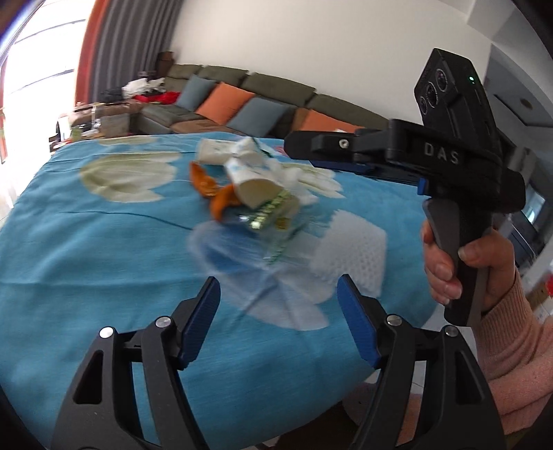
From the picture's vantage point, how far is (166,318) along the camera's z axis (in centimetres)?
7.1

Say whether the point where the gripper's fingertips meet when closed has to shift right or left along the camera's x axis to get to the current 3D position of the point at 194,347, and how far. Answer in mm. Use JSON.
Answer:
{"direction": "left", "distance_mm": 34}

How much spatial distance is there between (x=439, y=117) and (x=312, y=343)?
0.201m

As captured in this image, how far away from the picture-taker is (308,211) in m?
0.279

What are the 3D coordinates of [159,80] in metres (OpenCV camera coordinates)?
(-1.667, -1.995, 2.108)

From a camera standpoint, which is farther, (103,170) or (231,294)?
(103,170)

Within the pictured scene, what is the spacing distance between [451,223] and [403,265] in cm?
14.5

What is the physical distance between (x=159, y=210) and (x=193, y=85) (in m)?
2.253

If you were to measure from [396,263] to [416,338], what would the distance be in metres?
0.202

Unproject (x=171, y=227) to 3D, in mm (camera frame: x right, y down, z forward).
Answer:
(-102, 3, 185)

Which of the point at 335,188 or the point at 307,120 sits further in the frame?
the point at 307,120

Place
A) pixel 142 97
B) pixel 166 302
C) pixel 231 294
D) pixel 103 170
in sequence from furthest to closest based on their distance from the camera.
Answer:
1. pixel 142 97
2. pixel 103 170
3. pixel 231 294
4. pixel 166 302

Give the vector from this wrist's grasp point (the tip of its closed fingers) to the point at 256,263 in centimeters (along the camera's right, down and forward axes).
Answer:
(-1.9, 0.0, 5.4)

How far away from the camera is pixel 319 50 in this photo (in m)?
1.411

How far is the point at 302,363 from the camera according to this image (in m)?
0.121

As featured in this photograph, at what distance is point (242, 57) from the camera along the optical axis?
1807 mm

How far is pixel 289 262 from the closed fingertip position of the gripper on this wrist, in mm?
67

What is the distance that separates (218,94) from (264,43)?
788 mm

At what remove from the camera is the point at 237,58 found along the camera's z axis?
1840mm

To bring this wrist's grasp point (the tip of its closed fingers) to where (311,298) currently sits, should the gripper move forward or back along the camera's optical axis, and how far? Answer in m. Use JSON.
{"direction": "forward", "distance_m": 0.040}

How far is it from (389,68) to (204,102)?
1705mm

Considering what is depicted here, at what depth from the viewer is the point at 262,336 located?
13.1 centimetres

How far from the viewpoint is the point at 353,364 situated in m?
0.127

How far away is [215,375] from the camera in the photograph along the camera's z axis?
10.0cm

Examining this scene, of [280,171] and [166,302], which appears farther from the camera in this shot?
[280,171]

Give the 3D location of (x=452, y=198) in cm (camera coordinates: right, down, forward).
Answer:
(12.0, -1.8, 11.1)

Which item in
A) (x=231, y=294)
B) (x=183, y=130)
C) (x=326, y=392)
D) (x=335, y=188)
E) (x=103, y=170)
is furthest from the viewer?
(x=183, y=130)
